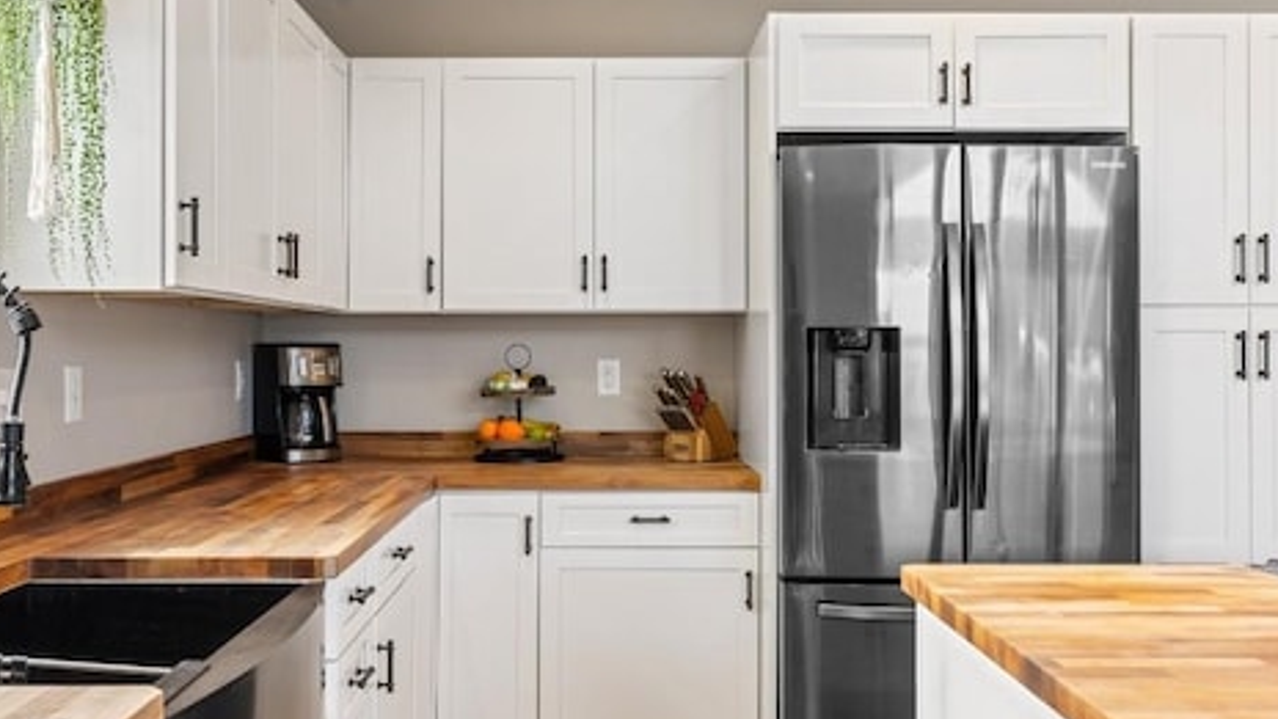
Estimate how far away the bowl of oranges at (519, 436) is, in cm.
346.5
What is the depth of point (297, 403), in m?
3.434
